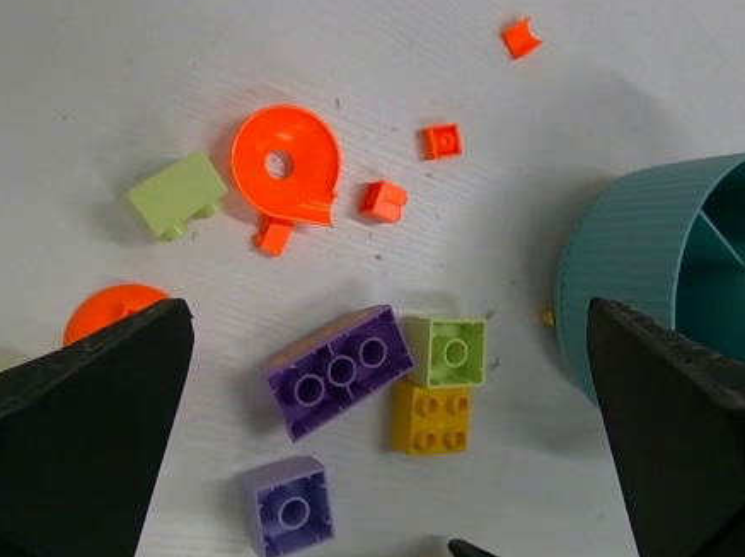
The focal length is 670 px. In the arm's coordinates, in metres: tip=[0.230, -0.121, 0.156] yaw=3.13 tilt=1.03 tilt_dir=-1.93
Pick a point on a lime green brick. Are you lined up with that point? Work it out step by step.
Lime green brick: at (184, 193)
Going straight down, the gripper lands at: (223, 297)
Offset right in the picture ≈ -0.021 m
Offset up in the picture ≈ 0.039 m
Picture right, in the arm's axes = (cos(yaw), sin(yaw)) = (cos(3.13), sin(3.13)) = (-1.000, 0.012)
Picture up, in the arm's axes = (-sin(yaw), cos(yaw)) = (-0.012, -1.000)
Move = offset right × picture right + offset up × picture up = -0.021 × (-1.000, 0.012) + 0.039 × (-0.012, -1.000) = (0.021, -0.039) m
Target = tip + move = (0.230, -0.121) + (0.021, -0.039) = (0.251, -0.160) m
Length of the move = √(0.021² + (-0.039)²) = 0.044 m
Lined up (within 0.02 m)? 0.044 ≥ 0.02, so no
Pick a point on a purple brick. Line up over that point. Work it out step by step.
Purple brick: at (355, 355)
Going straight down, the gripper lands at: (223, 297)
Offset right in the picture ≈ 0.052 m
Offset up in the picture ≈ -0.026 m
Picture right, in the arm's axes = (cos(yaw), sin(yaw)) = (cos(3.13), sin(3.13)) = (-1.000, 0.012)
Picture up, in the arm's axes = (-sin(yaw), cos(yaw)) = (-0.012, -1.000)
Move = offset right × picture right + offset up × picture up = 0.052 × (-1.000, 0.012) + (-0.026) × (-0.012, -1.000) = (-0.052, 0.027) m
Target = tip + move = (0.230, -0.121) + (-0.052, 0.027) = (0.178, -0.094) m
Length of the move = √((-0.052)² + 0.027²) = 0.059 m
Lined up already (within 0.02 m)? 0.059 ≥ 0.02, so no
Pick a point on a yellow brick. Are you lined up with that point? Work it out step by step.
Yellow brick: at (430, 423)
Going straight down, the gripper lands at: (223, 297)
Offset right in the picture ≈ 0.091 m
Offset up in the picture ≈ -0.060 m
Picture right, in the arm's axes = (cos(yaw), sin(yaw)) = (cos(3.13), sin(3.13)) = (-1.000, 0.012)
Picture up, in the arm's axes = (-sin(yaw), cos(yaw)) = (-0.012, -1.000)
Move = offset right × picture right + offset up × picture up = 0.091 × (-1.000, 0.012) + (-0.060) × (-0.012, -1.000) = (-0.090, 0.061) m
Target = tip + move = (0.230, -0.121) + (-0.090, 0.061) = (0.140, -0.060) m
Length of the move = √((-0.090)² + 0.061²) = 0.109 m
Lined up (within 0.02 m)? 0.109 ≥ 0.02, so no
